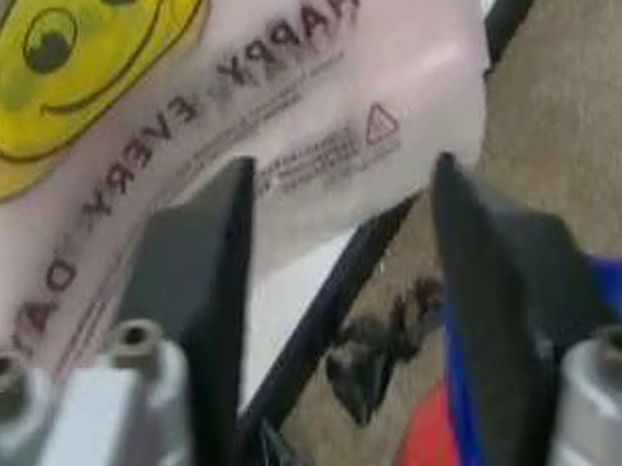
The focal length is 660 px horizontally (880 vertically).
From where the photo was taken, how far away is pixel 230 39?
305 mm

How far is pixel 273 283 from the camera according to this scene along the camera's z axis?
50.6cm

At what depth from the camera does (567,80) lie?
64.2cm

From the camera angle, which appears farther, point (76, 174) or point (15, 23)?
point (76, 174)

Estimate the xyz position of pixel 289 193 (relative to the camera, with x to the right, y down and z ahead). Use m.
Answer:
(-0.012, -0.017, 0.373)

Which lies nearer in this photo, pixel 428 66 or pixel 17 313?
pixel 17 313

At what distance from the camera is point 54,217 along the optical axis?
0.953 ft

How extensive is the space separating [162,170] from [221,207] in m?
0.214

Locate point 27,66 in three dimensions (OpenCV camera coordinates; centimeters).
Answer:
(-11.4, -5.0, 26.1)

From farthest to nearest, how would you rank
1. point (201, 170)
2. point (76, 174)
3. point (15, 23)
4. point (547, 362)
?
point (201, 170) > point (76, 174) > point (15, 23) > point (547, 362)

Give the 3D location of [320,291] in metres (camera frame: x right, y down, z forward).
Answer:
(0.007, 0.037, 0.563)

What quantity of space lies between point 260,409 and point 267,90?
10.57 inches

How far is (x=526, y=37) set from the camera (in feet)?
2.202

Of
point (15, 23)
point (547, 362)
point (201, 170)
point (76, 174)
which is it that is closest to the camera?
point (547, 362)

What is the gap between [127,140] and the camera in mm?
307

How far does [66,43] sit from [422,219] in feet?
1.330

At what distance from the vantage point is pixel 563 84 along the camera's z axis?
64.0cm

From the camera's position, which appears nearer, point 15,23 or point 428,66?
point 15,23

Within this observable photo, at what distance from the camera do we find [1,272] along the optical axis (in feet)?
0.901

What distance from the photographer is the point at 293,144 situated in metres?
0.354

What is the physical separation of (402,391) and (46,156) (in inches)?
14.44

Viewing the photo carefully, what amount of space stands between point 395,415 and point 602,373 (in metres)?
0.482

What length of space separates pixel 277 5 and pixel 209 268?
0.211m
